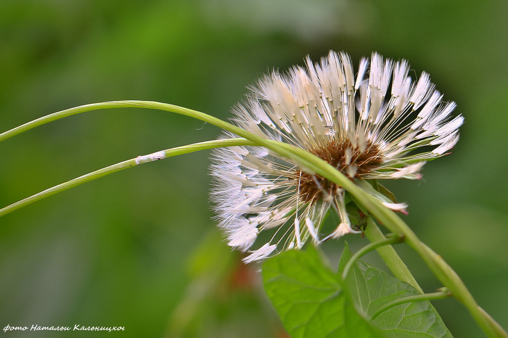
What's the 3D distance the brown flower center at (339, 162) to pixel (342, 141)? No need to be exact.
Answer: 3 millimeters
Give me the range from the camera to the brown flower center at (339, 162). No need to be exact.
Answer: 110 millimeters
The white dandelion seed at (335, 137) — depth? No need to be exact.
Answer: 111 millimeters
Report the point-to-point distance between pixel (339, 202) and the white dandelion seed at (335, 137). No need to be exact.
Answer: 14 millimeters
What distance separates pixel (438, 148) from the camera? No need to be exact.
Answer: 103 millimeters
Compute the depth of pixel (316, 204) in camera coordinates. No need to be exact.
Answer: 105 millimeters
